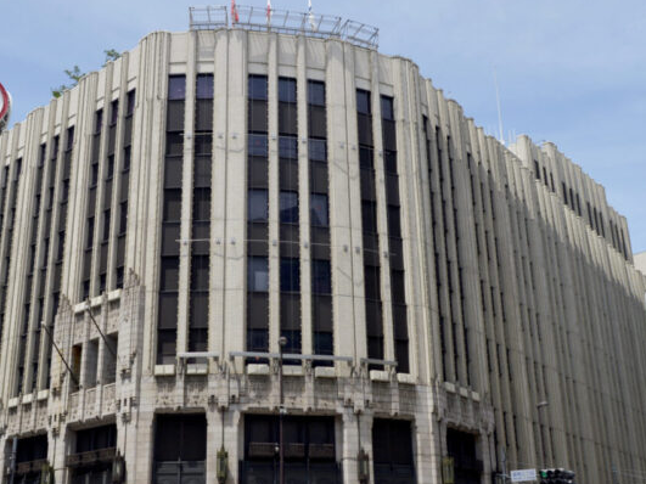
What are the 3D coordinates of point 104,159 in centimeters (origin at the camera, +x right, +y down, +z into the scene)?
(-1359, -508, 4713)

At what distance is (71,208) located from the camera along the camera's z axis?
48.0 m

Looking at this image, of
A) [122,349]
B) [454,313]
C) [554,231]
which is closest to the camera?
[122,349]

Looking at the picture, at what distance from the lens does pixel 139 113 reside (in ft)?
150

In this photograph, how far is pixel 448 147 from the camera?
172ft

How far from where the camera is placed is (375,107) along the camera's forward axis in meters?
47.8

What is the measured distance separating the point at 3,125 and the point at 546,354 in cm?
5088

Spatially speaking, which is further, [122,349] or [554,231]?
[554,231]

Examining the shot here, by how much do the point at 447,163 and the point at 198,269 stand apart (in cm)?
1914

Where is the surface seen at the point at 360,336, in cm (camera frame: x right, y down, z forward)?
(203, 513, 4123)

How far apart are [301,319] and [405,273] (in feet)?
24.1

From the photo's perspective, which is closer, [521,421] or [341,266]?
[341,266]

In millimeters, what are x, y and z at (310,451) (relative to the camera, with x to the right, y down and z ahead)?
(-629, 10828, 38637)

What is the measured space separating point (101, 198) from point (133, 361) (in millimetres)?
11894

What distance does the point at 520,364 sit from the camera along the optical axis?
5292 cm

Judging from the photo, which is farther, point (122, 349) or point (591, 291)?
point (591, 291)

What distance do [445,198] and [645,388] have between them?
39.2 metres

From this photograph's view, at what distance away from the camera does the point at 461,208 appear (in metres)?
51.1

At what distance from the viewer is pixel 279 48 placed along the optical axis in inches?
1873

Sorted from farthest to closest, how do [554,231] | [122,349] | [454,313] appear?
[554,231] → [454,313] → [122,349]

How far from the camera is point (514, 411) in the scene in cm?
5078

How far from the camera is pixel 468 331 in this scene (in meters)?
47.8

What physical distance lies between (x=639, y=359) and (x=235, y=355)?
52.7m
